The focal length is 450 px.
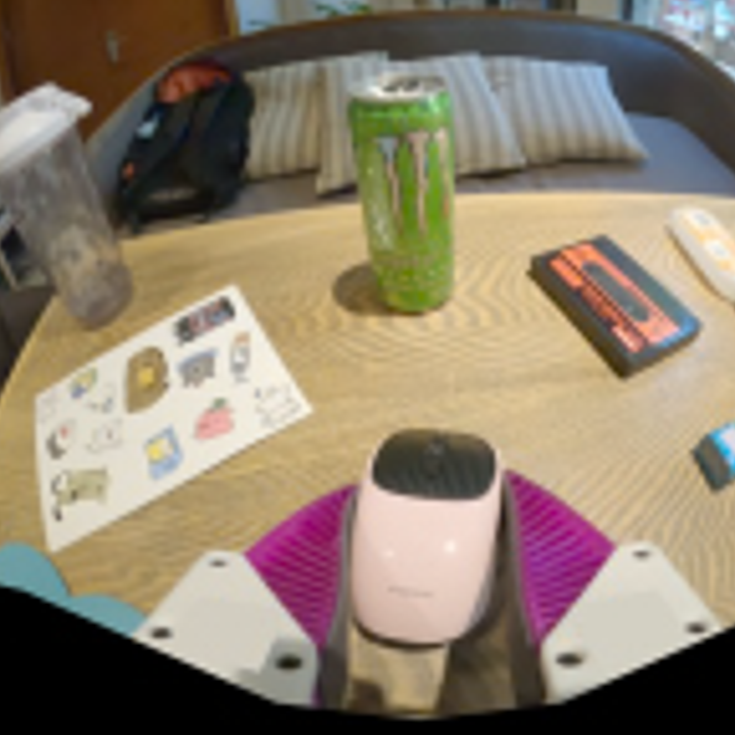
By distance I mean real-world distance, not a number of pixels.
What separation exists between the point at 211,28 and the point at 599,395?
9.474ft

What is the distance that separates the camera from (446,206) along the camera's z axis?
0.250 metres

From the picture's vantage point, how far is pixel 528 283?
0.312 m

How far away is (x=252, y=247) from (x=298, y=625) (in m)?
0.360

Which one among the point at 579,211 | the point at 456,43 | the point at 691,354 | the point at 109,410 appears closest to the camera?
the point at 691,354

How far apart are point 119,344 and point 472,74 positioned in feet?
3.446

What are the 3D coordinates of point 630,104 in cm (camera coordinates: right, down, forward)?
(76.1, -76.1, 97.3)

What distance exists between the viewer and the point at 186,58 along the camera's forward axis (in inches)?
42.36

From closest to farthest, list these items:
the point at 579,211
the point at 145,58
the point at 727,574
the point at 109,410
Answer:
the point at 727,574
the point at 109,410
the point at 579,211
the point at 145,58

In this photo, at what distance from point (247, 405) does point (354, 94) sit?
0.195 meters

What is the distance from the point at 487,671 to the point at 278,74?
134.3 cm

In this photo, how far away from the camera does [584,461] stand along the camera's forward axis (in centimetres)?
21.7

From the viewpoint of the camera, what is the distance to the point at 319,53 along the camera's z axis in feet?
3.470

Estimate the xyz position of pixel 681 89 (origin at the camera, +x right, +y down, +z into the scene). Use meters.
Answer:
(0.909, -0.800, 0.869)

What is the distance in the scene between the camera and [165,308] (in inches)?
13.84

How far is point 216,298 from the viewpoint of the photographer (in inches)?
13.75

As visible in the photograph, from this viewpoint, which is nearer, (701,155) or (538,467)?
(538,467)

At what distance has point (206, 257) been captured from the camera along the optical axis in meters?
0.394

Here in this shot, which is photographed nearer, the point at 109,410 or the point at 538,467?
the point at 538,467

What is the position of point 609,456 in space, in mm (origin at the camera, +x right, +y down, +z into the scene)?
(130, 52, 215)

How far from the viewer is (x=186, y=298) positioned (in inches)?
14.02

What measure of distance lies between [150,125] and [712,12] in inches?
81.79

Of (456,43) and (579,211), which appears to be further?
(456,43)
